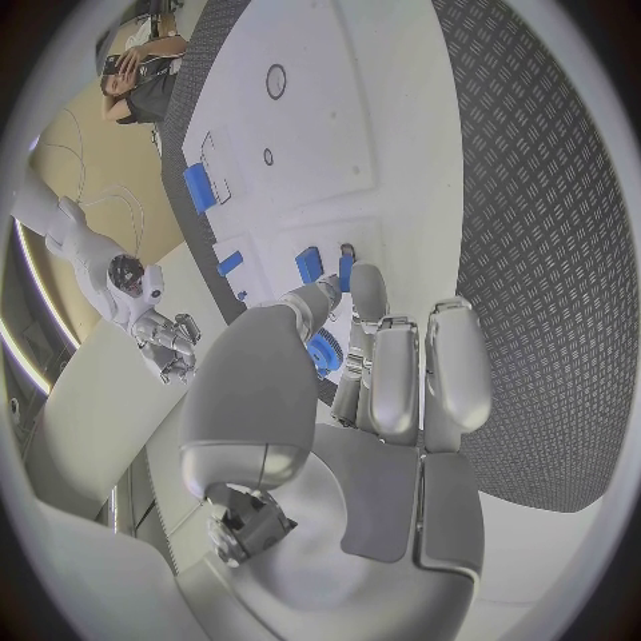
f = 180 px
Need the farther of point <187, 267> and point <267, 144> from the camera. Point <187, 267>
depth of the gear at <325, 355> 230 mm
